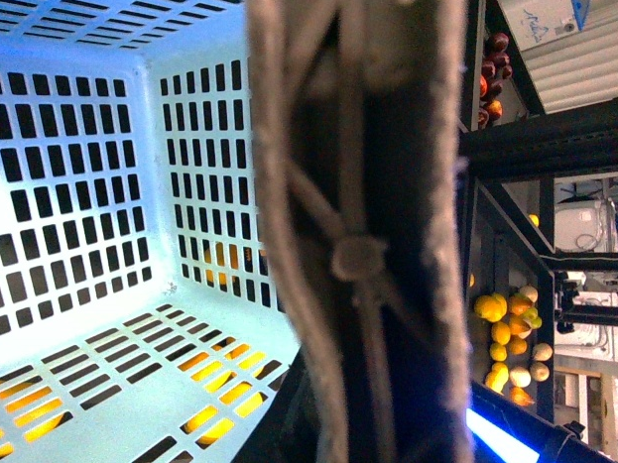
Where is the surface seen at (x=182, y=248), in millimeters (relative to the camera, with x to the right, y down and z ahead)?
(-109, 14, 338)

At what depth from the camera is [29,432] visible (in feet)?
0.709

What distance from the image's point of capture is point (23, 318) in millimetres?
267

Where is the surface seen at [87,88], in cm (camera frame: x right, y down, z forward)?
(-15.5, -10.0, 27.6)

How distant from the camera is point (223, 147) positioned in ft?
0.920

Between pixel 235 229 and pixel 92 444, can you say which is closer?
pixel 92 444

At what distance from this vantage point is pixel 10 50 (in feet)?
0.778

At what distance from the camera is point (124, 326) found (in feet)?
1.012

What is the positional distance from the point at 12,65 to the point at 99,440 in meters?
0.228

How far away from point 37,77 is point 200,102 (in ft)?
0.333

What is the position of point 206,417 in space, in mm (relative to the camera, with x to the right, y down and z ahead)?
(-60, 110, 230)

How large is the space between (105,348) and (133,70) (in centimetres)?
20.7

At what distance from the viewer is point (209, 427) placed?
8.78 inches

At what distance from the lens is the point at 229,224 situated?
11.76 inches

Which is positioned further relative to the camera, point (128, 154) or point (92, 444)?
point (128, 154)

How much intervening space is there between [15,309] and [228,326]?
0.144 m

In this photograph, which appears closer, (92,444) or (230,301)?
(92,444)

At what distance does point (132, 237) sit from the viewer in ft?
1.048

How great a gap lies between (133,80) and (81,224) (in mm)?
115

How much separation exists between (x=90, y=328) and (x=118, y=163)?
130 mm

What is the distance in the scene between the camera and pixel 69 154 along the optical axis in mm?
272
